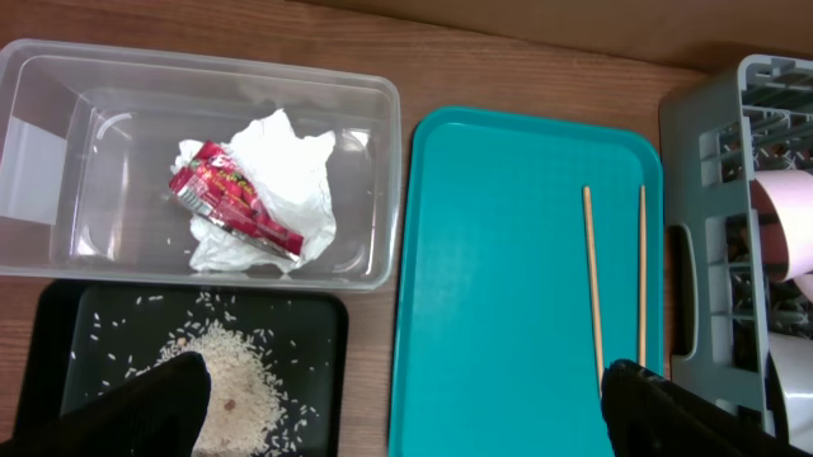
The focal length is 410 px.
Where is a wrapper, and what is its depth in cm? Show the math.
Pixel: (230, 205)
Edge pixels: (190, 162), (284, 257)
Size in pixels = √((284 − 190)² + (257 − 162)²) = 134 px
True size ≈ 12.0 cm
Depth = focal length × true size ÷ size in pixels = 410 × 12.0 ÷ 134 = 36.7 cm
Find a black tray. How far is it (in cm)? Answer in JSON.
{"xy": [76, 331], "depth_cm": 39.0}
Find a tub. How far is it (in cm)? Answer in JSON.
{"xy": [89, 191], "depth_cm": 40.3}
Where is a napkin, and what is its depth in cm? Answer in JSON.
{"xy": [286, 158], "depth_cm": 42.0}
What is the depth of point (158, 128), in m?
0.423
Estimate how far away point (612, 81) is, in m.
0.519
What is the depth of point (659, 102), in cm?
52.5
